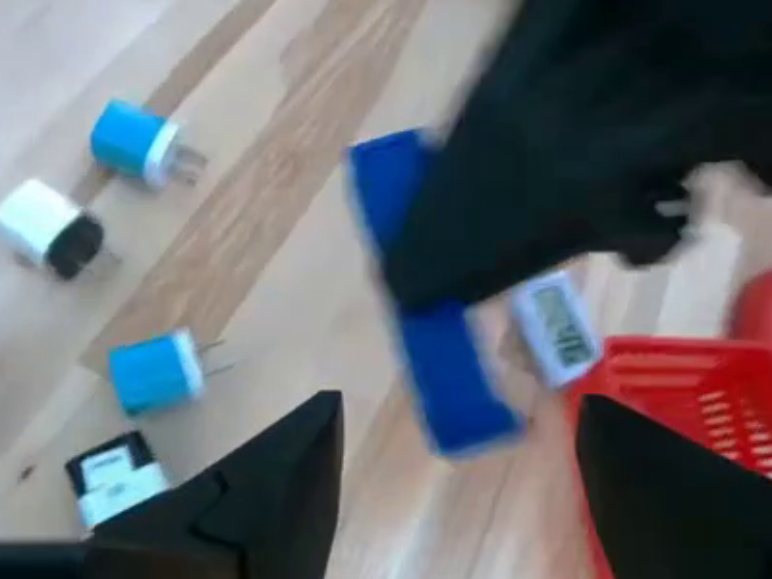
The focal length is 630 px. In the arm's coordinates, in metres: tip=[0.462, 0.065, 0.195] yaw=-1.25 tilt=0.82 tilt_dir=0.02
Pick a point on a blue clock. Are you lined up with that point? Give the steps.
Blue clock: pixel (423, 338)
Going straight down, the gripper lands at: (465, 418)
Offset right in the image: about -0.008 m
Offset up in the image: about 0.014 m
Image right, in the arm's axes = (cos(yaw), sin(yaw)) = (cos(-1.25), sin(-1.25)) = (0.315, -0.949)
Image up, in the arm's axes = (-sin(yaw), cos(yaw)) = (0.949, 0.315)
Move = offset right * image right + offset up * image up = -0.008 * (0.315, -0.949) + 0.014 * (0.949, 0.315) = (0.011, 0.012) m
Target = tip + move = (0.462, 0.065) + (0.011, 0.012) = (0.473, 0.077) m
Length of the move = sqrt(0.011^2 + 0.012^2) = 0.016 m
Lined up (within 0.02 m)? 0.016 < 0.02, so yes
